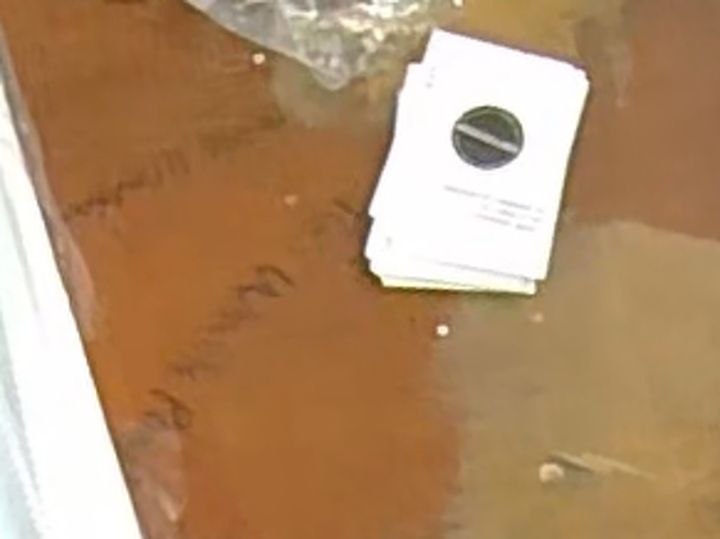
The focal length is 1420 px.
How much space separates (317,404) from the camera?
0.56m

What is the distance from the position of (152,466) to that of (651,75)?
0.26 metres

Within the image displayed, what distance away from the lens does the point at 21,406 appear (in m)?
0.53

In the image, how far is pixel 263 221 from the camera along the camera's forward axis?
0.59m

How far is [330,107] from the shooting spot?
0.61 m

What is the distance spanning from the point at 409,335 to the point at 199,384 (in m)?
0.09

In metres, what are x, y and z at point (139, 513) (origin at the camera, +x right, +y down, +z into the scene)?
(-0.084, 0.092, 0.546)

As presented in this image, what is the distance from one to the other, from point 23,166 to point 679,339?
0.27 m

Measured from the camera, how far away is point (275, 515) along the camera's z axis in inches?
21.58

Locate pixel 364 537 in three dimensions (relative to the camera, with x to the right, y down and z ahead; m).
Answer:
(0.002, 0.101, 0.542)

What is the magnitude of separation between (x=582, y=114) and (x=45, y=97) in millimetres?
228

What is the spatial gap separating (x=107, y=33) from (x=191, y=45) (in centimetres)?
3.8

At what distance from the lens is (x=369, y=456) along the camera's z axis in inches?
21.78

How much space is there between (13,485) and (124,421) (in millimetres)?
53

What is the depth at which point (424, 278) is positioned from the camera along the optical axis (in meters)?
0.57

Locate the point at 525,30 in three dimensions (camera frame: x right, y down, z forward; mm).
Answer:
(72, -103, 612)

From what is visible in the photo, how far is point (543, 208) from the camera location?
1.851ft

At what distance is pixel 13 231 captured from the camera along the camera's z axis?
56.3 cm
